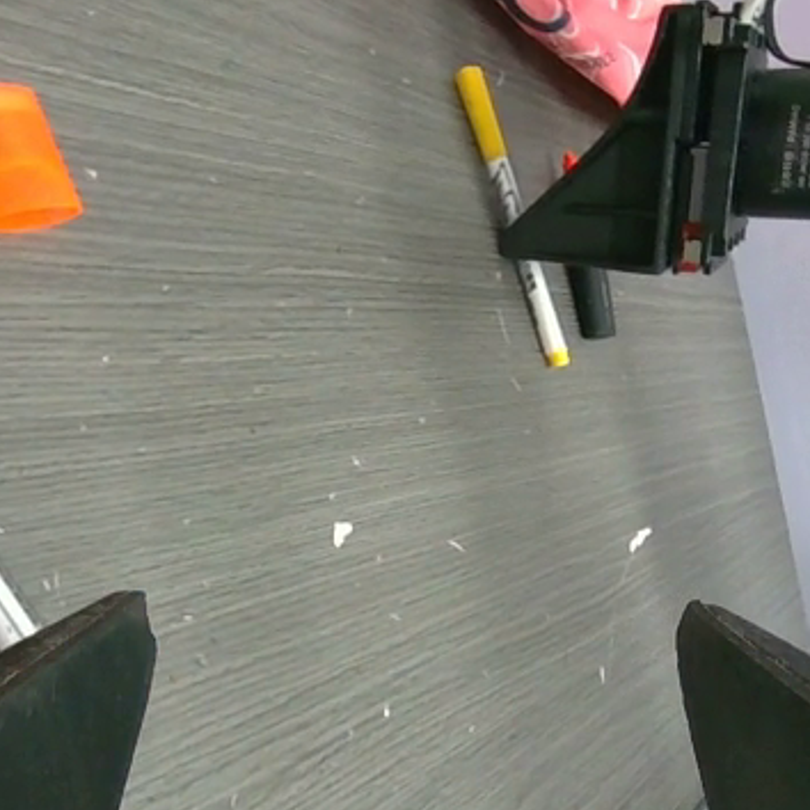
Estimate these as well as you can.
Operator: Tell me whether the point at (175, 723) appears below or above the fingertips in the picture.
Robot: Below
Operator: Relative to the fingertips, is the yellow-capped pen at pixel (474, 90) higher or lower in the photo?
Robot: Higher
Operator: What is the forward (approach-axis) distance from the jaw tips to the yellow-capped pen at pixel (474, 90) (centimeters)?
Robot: 32.7 cm
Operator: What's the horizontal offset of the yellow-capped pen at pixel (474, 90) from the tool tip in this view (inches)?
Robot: Right: 0.9 in
